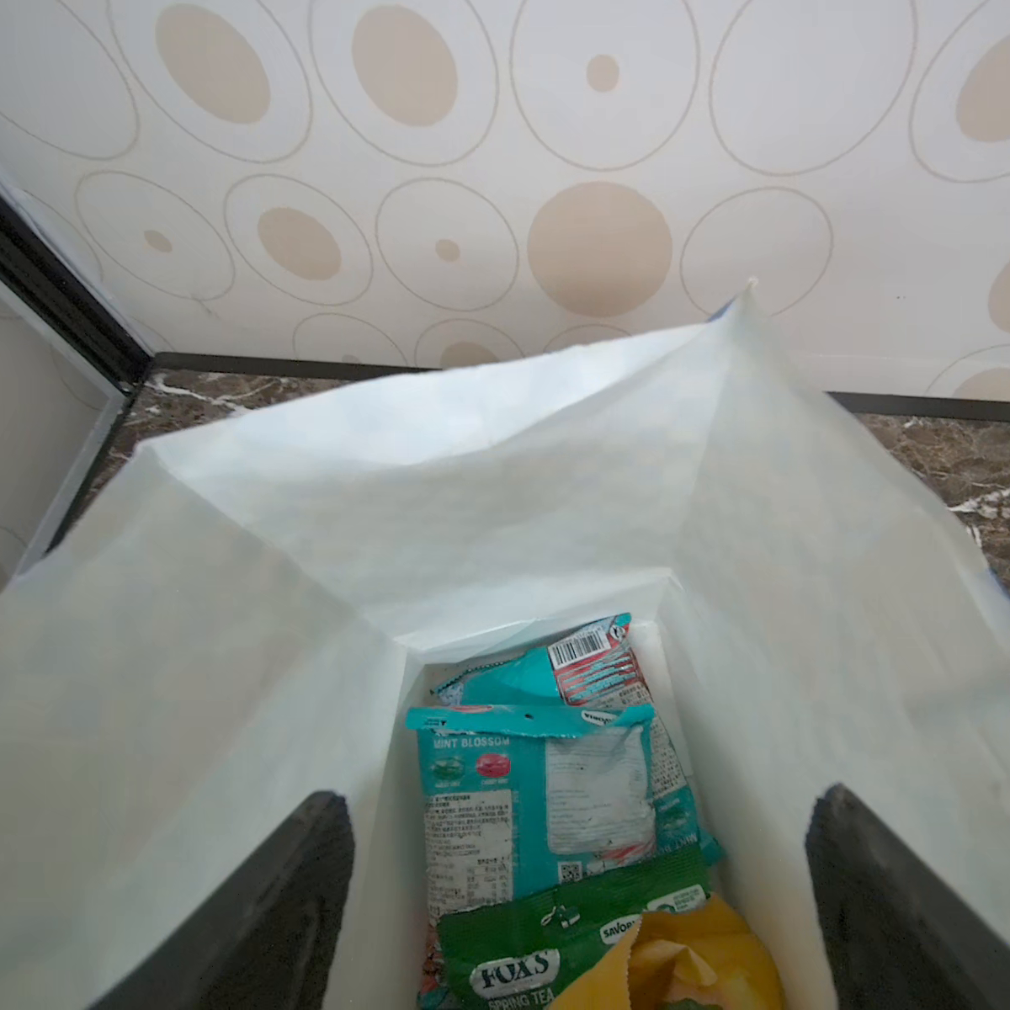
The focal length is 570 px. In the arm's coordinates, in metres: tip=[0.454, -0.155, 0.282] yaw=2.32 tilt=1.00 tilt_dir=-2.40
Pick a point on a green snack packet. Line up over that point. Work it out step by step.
Green snack packet: at (518, 948)
Where the gripper would land: (569, 852)
Gap right in the image ≈ -0.023 m
Gap up in the image ≈ -0.037 m
Image right, in the arm's axes = (cos(yaw), sin(yaw)) = (cos(2.32), sin(2.32)) = (-0.681, 0.732)
Image up, in the arm's axes = (-sin(yaw), cos(yaw)) = (-0.732, -0.681)
Move = gap right · image right + gap up · image up = -0.023 · (-0.681, 0.732) + (-0.037) · (-0.732, -0.681) = (0.043, 0.008) m
Target = tip + move = (0.454, -0.155) + (0.043, 0.008) = (0.497, -0.147) m
Length of the move = √(0.043² + 0.008²) = 0.044 m
Lined up before the move (within 0.02 m)? 0.044 ≥ 0.02, so no
